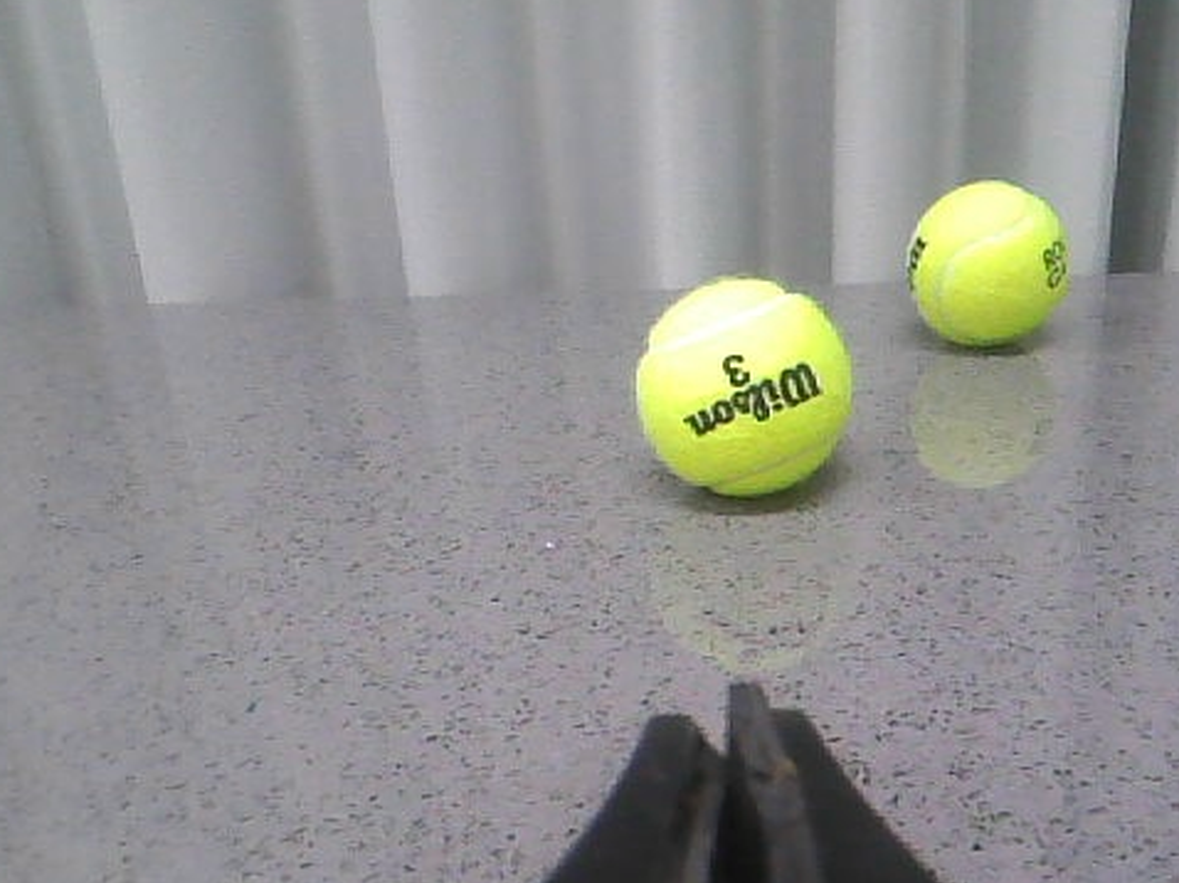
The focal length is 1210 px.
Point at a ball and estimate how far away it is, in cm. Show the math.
Location: (743, 373)
Edge pixels: (711, 488), (779, 285)
Apparent size = √((779 − 711)² + (488 − 285)²) = 214 px
True size ≈ 6.5 cm
Depth = focal length × true size ÷ apparent size = 1210 × 6.5 ÷ 214 = 36.8 cm
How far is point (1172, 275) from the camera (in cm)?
62.5
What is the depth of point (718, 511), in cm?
37.9
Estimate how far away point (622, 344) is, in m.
0.562
